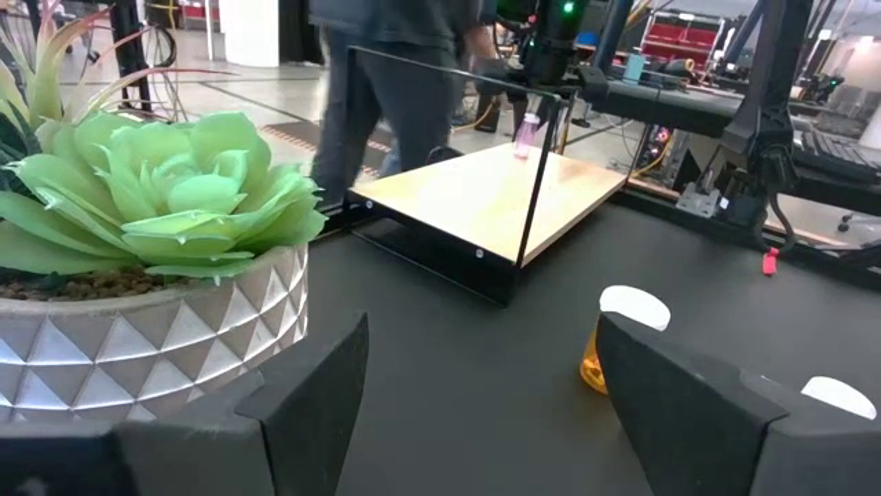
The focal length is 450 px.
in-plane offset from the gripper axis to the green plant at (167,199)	Left: 0.094 meters, then up: 0.025 meters.
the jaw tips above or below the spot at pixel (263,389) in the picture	Above.
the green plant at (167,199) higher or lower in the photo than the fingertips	Higher.
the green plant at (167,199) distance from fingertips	0.103 meters.
